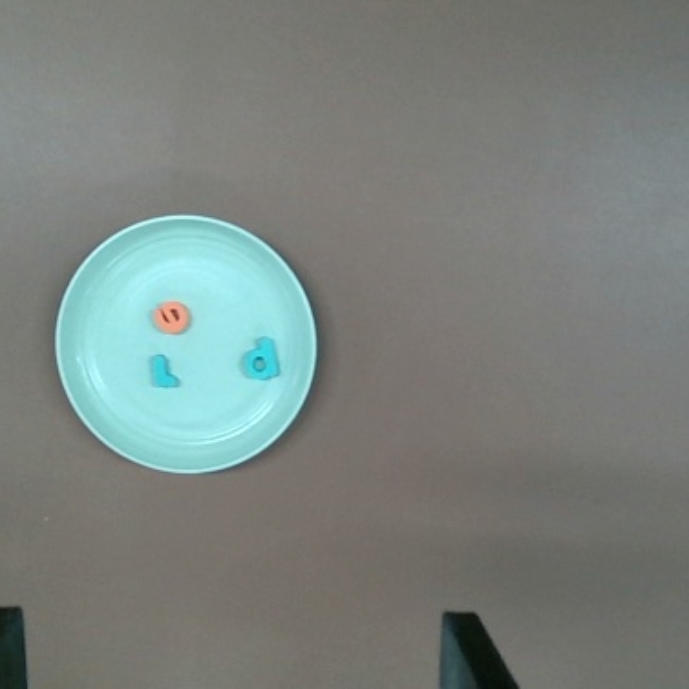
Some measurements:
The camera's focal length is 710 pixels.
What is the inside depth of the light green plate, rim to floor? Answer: ~21 mm.
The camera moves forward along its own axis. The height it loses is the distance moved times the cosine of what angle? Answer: ~8°.
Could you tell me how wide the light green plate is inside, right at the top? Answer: ~188 mm.
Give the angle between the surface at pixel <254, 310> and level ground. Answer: ~2°.
